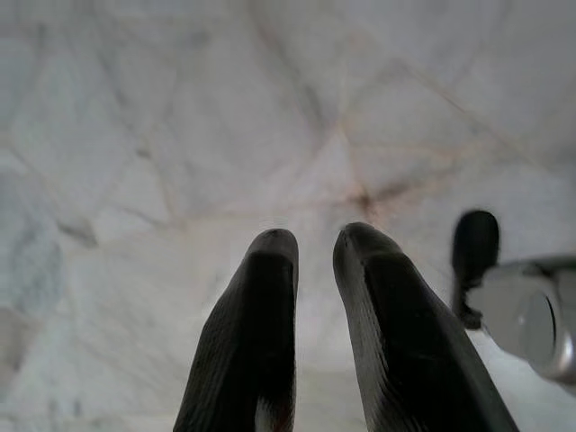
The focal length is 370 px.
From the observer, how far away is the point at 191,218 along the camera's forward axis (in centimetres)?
79.4

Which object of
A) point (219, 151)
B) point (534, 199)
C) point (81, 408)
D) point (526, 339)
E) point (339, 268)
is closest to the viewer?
point (339, 268)

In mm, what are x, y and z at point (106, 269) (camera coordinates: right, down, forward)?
(-436, 129, 858)

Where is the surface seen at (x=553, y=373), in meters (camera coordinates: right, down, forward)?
(0.200, 0.121, 0.278)

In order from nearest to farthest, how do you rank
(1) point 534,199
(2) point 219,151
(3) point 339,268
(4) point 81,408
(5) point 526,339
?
(3) point 339,268
(5) point 526,339
(1) point 534,199
(2) point 219,151
(4) point 81,408

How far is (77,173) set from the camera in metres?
0.870

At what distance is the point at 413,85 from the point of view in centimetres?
66.1

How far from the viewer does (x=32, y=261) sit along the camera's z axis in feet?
2.966

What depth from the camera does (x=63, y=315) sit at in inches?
34.99

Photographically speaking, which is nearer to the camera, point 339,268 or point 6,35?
point 339,268

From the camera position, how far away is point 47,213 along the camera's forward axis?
0.891m

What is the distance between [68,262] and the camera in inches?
34.68

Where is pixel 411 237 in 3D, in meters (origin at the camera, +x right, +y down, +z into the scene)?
(0.219, 0.040, 0.668)

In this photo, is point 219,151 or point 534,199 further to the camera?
point 219,151

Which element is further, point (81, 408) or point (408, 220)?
point (81, 408)

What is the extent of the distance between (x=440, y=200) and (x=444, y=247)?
3.37 inches

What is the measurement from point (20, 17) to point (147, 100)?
412mm

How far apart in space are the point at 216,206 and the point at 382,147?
35.7 centimetres

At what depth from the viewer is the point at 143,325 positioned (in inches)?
33.06

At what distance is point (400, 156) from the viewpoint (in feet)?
2.195

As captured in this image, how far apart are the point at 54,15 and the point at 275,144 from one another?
2.157ft

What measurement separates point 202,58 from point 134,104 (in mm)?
192

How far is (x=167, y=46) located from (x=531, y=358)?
0.873m
